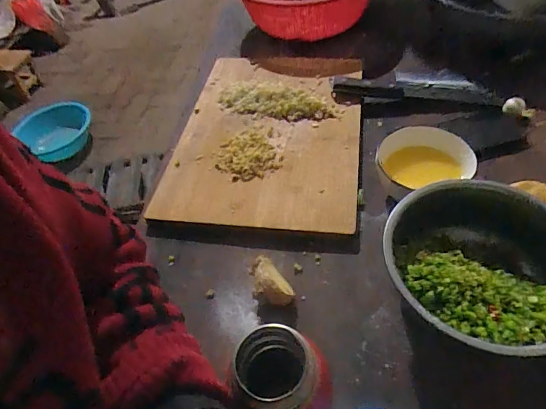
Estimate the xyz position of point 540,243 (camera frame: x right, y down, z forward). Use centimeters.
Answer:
(29.9, 4.3, 45.0)

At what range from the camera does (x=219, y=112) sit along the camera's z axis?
0.70 metres

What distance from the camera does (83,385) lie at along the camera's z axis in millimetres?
184

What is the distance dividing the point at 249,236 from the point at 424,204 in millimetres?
223

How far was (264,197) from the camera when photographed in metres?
0.56

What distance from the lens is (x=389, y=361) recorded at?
0.43m

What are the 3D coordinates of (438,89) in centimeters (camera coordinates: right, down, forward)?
(27.7, -19.3, 67.0)

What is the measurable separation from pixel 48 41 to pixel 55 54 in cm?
11.8

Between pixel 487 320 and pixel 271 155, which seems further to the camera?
pixel 271 155

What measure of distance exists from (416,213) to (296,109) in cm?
28.2

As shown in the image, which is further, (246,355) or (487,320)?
(487,320)

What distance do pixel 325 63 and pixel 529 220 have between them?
42.9cm

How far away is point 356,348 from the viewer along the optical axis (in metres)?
0.44

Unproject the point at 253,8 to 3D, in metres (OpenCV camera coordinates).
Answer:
(-0.038, -0.382, 0.780)

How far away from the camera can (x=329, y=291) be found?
0.49 meters

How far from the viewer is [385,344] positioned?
0.44 meters

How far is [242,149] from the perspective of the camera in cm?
61.9

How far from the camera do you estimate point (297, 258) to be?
1.699 feet

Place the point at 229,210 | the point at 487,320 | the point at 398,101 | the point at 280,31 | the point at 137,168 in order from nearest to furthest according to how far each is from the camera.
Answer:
the point at 487,320, the point at 229,210, the point at 398,101, the point at 280,31, the point at 137,168

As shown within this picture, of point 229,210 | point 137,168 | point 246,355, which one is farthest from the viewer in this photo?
point 137,168

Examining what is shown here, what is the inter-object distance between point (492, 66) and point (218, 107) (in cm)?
50.7

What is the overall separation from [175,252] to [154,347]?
1.012 feet
